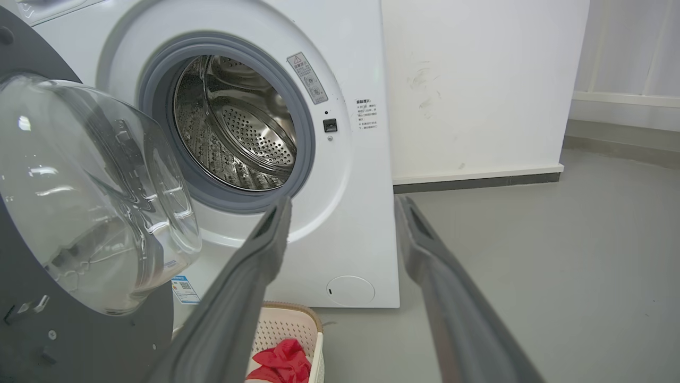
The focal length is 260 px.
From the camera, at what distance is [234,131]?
83.0cm

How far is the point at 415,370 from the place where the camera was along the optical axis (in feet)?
1.74

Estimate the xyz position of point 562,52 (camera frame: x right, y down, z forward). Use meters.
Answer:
(0.756, -0.456, 0.836)

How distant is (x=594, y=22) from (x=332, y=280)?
146.0 centimetres

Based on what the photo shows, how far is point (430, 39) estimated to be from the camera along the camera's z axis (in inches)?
33.84

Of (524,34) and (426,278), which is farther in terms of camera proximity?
(524,34)

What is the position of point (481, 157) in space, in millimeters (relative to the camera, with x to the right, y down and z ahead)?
(569, -124, 1025)

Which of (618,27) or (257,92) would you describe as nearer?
(257,92)

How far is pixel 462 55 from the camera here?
2.861 ft

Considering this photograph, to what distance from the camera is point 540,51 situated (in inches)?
33.14

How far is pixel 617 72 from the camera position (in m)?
1.10

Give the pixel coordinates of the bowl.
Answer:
[90,202]

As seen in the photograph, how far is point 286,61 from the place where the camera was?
0.41m

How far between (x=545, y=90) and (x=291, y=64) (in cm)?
95.4

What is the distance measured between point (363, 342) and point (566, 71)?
1.08 m

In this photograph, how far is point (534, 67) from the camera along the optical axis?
0.87 m

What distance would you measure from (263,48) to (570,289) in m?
0.87

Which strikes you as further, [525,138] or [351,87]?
[525,138]
